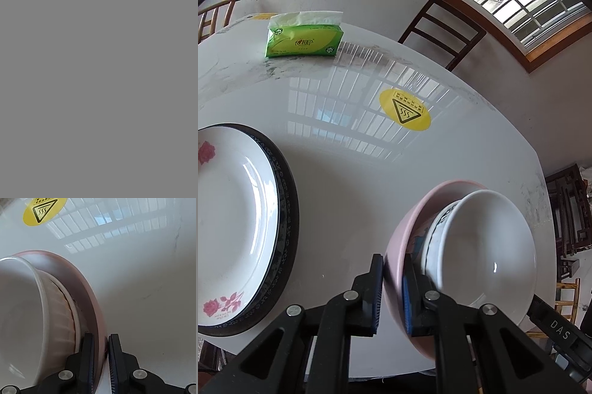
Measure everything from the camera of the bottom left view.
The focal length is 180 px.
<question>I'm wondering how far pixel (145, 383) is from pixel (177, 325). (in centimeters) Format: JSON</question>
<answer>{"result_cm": 10.9}</answer>
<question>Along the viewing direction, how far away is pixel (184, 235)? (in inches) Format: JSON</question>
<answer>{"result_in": 7.6}</answer>
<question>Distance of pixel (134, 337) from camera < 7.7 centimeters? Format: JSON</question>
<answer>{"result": false}</answer>
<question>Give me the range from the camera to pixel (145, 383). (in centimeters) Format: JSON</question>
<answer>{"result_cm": 7.1}</answer>
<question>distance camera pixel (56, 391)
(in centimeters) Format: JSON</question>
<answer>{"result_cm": 6.8}</answer>
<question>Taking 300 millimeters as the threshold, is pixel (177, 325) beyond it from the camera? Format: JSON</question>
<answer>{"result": false}</answer>
